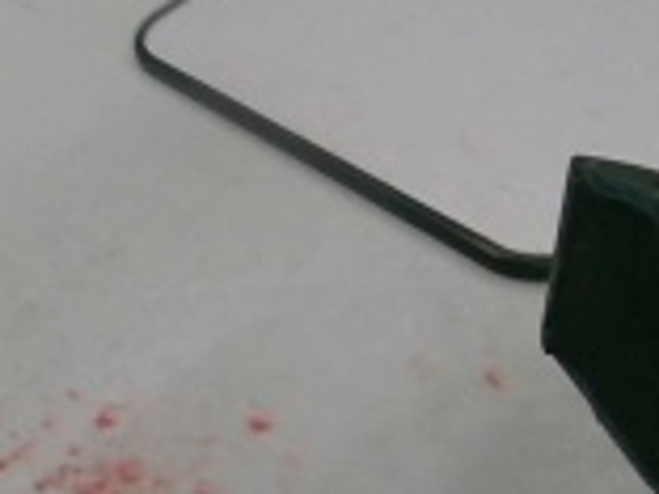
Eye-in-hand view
Query: Is the surface at [483, 10] more in the foreground than the surface at [547, 221]? Answer in JSON.
Result: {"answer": false}
Query: How far is the surface at [61, 483] from the surface at [133, 377]? (Unit: inches) Round it. Answer in JSON.
Result: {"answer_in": 1}
Query: Which is the more distant of the surface at [340, 120] and the surface at [133, 377]? Answer in JSON.
Result: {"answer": "surface at [340, 120]"}
Query: Is the gap between the camera and the surface at [61, 483] smaller than 3 inches? Answer in JSON.
Result: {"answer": false}
Query: what's the real distance the surface at [483, 10] to the surface at [369, 200]
(Unit: inches) Round it. Answer in JSON.
Result: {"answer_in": 3}
